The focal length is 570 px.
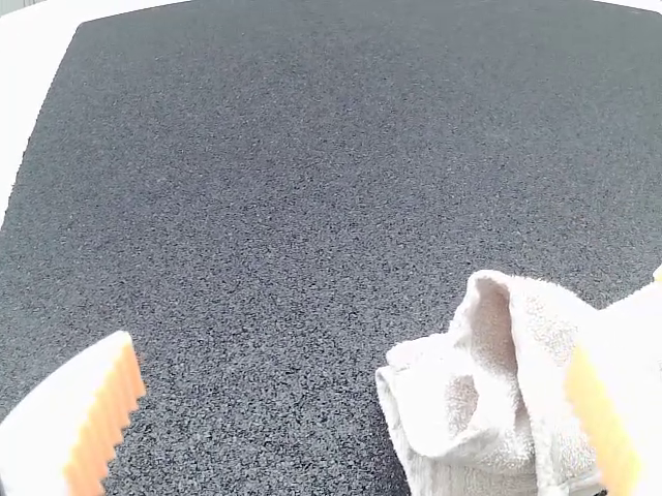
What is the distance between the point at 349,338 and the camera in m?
0.299

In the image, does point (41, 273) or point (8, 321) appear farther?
point (41, 273)

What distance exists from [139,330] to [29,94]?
1.227 feet

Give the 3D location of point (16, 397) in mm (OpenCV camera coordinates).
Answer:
(-191, 77, 249)

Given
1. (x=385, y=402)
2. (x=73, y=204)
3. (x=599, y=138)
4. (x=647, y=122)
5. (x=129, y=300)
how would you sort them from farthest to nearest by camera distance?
(x=647, y=122) → (x=599, y=138) → (x=73, y=204) → (x=129, y=300) → (x=385, y=402)

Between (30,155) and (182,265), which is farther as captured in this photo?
(30,155)

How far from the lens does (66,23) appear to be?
2.110 feet

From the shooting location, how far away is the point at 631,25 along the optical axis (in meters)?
0.734

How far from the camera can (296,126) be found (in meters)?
0.436

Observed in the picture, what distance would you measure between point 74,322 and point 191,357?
3.10 inches

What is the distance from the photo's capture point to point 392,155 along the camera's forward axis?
416mm

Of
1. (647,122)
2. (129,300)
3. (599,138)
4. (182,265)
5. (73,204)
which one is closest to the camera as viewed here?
(129,300)

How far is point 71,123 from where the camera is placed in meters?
0.434

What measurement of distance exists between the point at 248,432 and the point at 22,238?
222 mm

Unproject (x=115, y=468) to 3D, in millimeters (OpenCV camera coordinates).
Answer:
(-118, 101, 232)

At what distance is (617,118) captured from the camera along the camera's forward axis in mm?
497

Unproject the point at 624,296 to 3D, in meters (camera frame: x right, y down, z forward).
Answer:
(0.170, 0.025, 0.332)

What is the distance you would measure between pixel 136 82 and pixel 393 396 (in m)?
0.397

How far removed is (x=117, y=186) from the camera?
1.232ft

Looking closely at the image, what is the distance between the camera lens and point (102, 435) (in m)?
0.094

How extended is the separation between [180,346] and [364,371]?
98mm

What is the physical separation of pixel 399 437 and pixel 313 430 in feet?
0.135

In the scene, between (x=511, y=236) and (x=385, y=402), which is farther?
(x=511, y=236)
